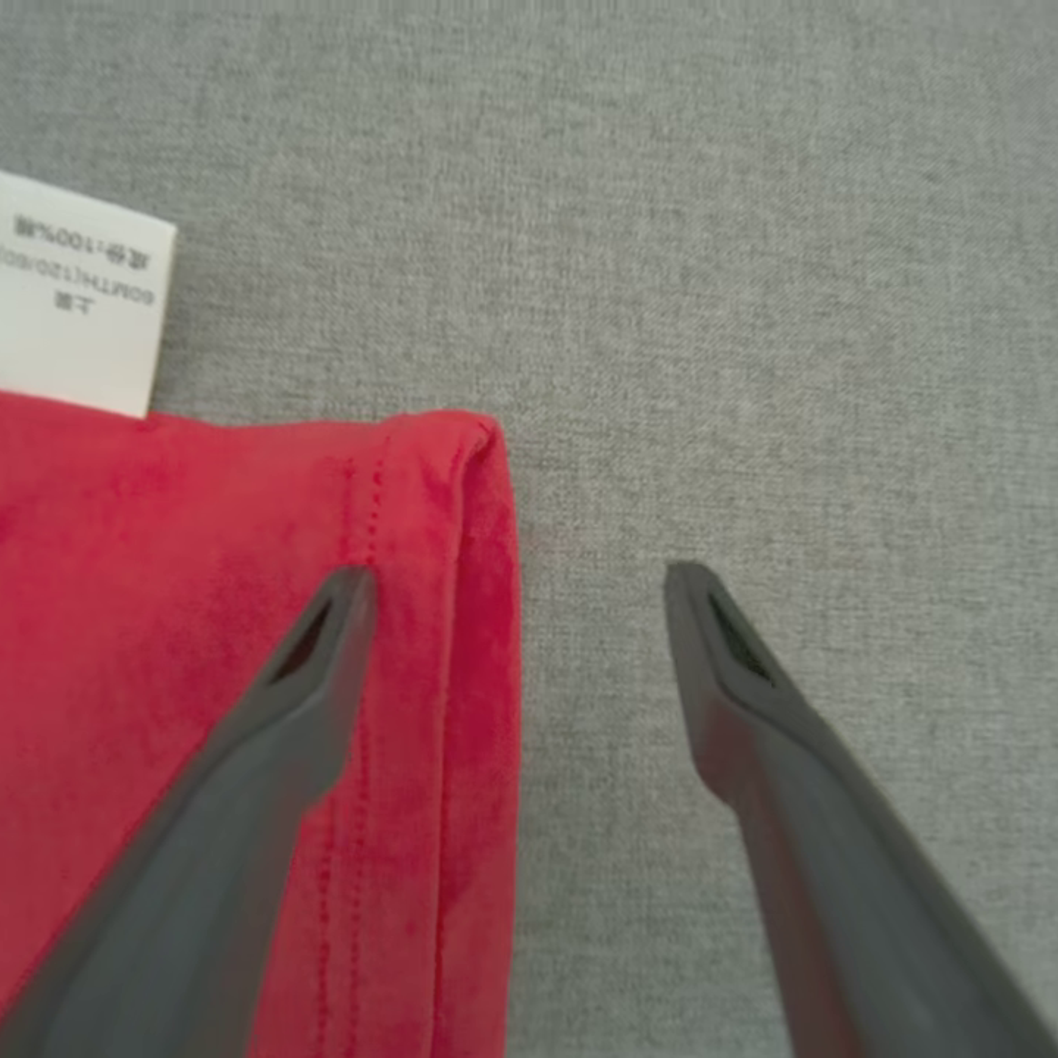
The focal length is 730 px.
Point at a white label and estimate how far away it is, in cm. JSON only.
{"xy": [74, 254], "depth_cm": 10.7}
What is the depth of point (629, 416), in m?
0.137
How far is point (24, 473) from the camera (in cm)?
11.6
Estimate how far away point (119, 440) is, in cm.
11.9
